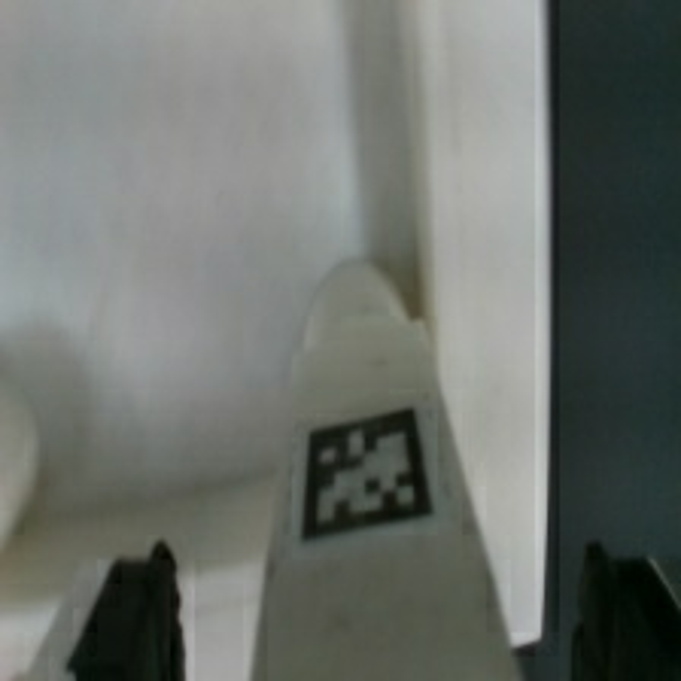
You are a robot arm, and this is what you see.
The camera depth at the spot at pixel [357, 451] is 86 mm.
Going straight from the spot at pixel [357, 451] to the spot at pixel [475, 47] covers 57 mm.
In camera coordinates, the spot at pixel [606, 89] has a depth of 135 mm.
The straight-line distance between the spot at pixel [381, 98] and the spot at pixel [554, 521] is 99 mm.
The camera depth at the spot at pixel [554, 521] is 162 mm.
Looking through the camera, the spot at pixel [475, 47] is about 105 mm away.
The spot at pixel [618, 211] sits 142 mm from the camera.
Looking through the camera, the spot at pixel [421, 171] is about 135 mm away.
